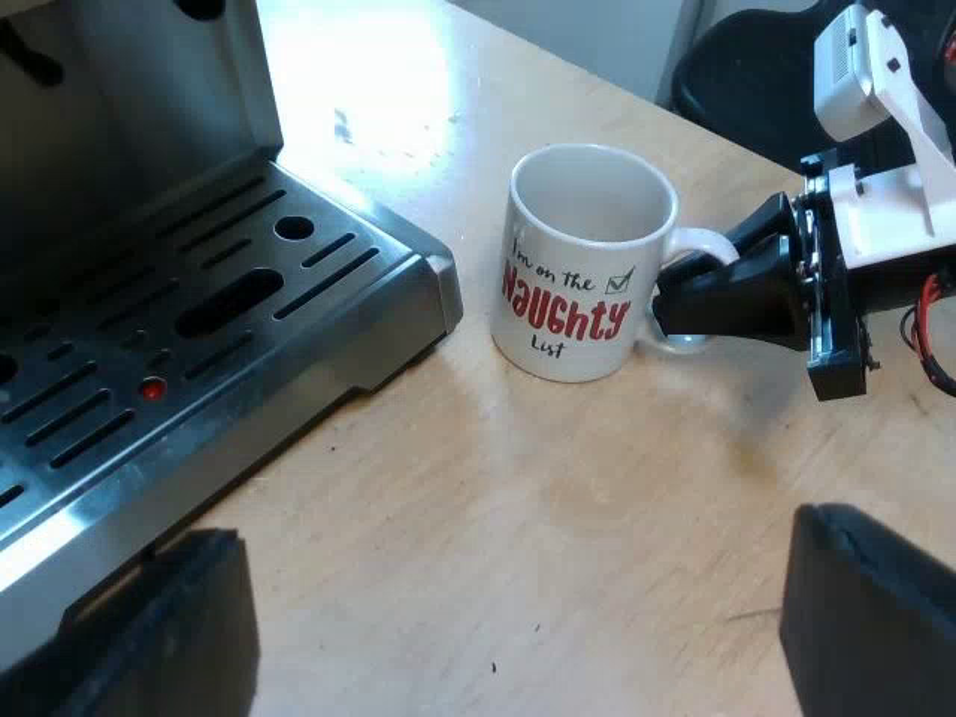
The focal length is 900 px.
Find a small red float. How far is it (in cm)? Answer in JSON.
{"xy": [153, 389], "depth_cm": 36.9}
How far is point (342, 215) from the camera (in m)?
0.453
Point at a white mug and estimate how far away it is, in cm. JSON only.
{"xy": [586, 269], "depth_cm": 40.4}
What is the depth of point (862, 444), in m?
0.467
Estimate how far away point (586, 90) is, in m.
0.675
